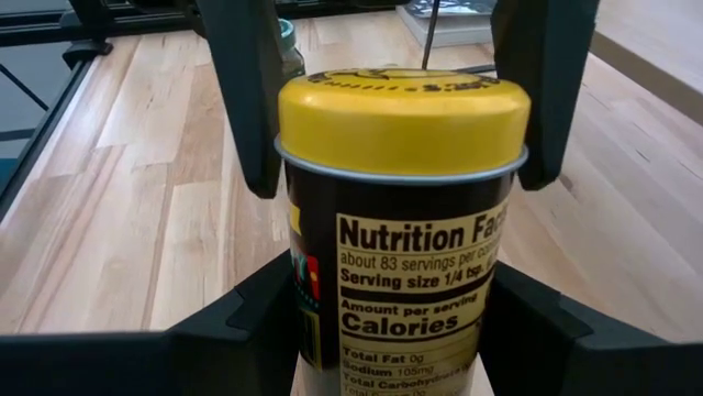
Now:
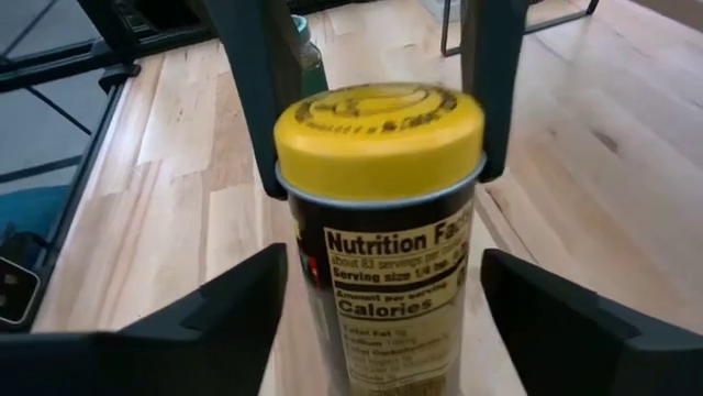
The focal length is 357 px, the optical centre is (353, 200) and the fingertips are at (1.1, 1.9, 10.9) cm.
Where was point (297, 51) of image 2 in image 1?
[281, 51]
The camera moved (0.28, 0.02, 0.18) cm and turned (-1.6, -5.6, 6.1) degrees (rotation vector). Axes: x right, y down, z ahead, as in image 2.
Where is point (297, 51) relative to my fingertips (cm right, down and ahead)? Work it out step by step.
Match in image 1: (281, 51)
Lens distortion: small
With the camera's turn undone = (281, 51) rotated by (1.6, 5.6, -6.1) degrees = (300, 48)
Parallax in x = 300 − 297 = 3 px, too small to triangulate
Depth ≈ 12.8 cm
Right of the camera = (x − centre x) × depth / focal length = (297 − 353) × 12.8 / 357 = -2.0 cm
Down from the camera = (y − centre y) × depth / focal length = (51 − 200) × 12.8 / 357 = -5.3 cm
Offset = (right, down, depth) − fingertips = (-2.0, -5.3, 12.8) − (1.1, 1.9, 10.9) = (-3.1, -7.2, 1.9) cm
Between the fingers? no
